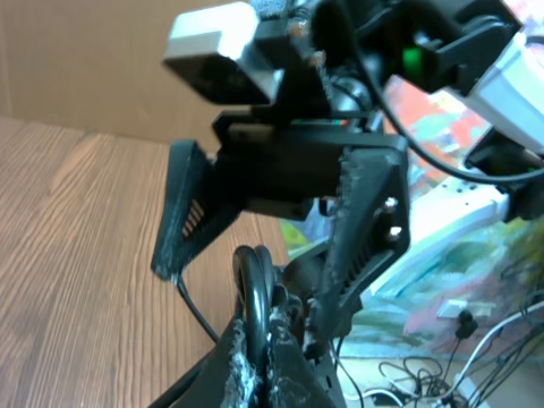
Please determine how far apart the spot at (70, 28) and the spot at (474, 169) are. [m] Just about 0.753 meters.
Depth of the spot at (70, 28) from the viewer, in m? The depth is 0.709 meters.
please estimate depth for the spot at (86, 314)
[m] The depth is 0.463 meters.
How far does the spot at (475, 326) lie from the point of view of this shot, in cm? Roughly 154.4 centimeters.
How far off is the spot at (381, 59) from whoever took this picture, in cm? 24.7 centimeters.
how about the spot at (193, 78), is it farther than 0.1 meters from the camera yes
